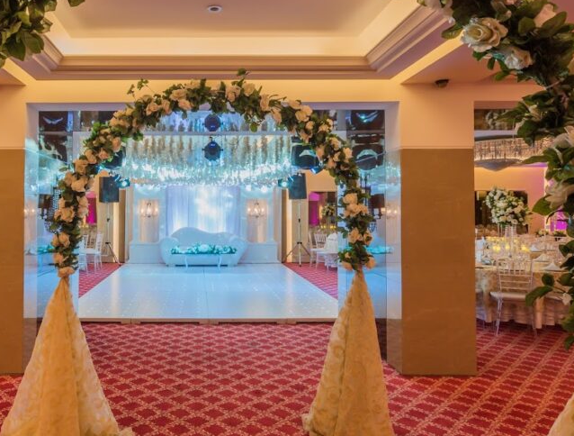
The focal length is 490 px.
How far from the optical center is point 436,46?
4.57m

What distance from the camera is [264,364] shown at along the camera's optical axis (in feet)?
18.3

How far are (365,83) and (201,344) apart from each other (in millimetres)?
3792

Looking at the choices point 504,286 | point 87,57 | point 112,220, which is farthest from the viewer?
point 112,220

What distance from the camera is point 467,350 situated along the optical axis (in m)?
5.45

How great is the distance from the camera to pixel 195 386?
4.71 meters

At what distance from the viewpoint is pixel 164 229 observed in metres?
17.6

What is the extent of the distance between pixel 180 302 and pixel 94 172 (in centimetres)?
593

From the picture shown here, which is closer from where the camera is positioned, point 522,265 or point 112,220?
point 522,265

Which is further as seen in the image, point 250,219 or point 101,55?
point 250,219

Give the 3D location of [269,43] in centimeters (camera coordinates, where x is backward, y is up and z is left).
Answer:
(-536, 183, 21)

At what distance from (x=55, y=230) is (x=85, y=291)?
7.30 metres

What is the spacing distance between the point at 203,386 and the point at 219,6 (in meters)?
3.57

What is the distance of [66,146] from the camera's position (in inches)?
246

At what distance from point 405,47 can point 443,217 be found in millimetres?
1868

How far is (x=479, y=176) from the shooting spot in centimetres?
1753

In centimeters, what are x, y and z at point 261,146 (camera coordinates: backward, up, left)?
(-1085, 154, 59)

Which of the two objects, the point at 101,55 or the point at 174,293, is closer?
the point at 101,55

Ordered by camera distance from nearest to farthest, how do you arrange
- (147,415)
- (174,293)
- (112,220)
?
(147,415), (174,293), (112,220)

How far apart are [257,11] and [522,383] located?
4506 millimetres

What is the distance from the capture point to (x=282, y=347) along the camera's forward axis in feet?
20.8

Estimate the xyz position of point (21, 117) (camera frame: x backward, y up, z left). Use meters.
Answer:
(-5.18, 1.09, 2.89)

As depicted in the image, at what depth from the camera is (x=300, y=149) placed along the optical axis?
5.91 m
